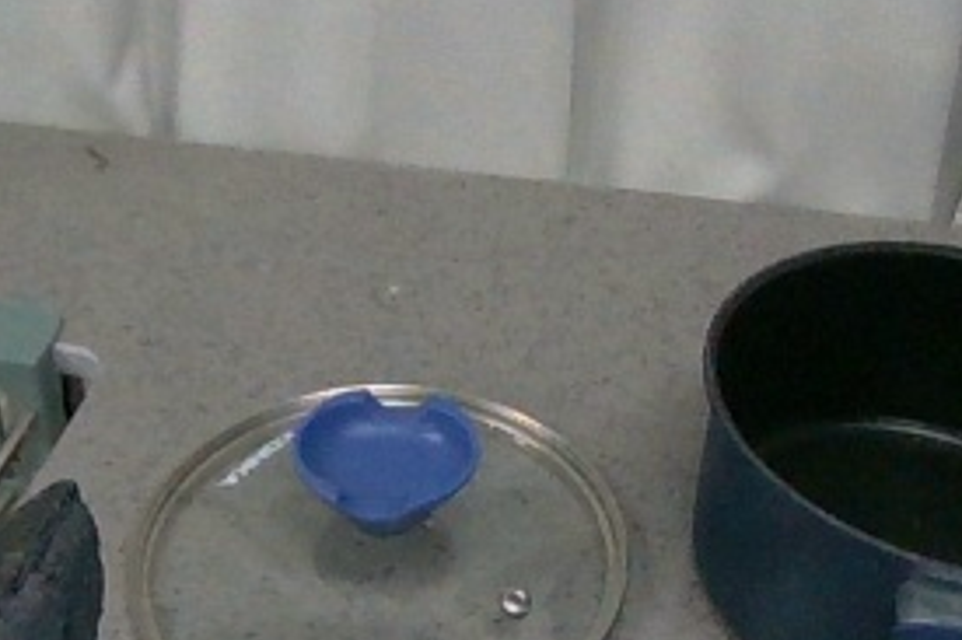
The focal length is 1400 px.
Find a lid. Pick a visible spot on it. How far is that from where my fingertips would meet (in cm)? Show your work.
Where the fingertips would meet: at (682, 533), depth: about 10.2 cm
Lid: at (383, 571), depth: about 48.7 cm
Ahead = object depth - fingertip depth = 48.7 - 10.2 = 38.5 cm
Right of the fingertips: about -6.5 cm
Down from the fingertips: about 8.3 cm
Distance = sqrt(ahead^2 + right^2 + down^2) = sqrt(38.5^2 + (-6.5)^2 + 8.3^2) = 39.9 cm
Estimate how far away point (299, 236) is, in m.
0.668
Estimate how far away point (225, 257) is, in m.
0.650
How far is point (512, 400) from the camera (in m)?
0.575
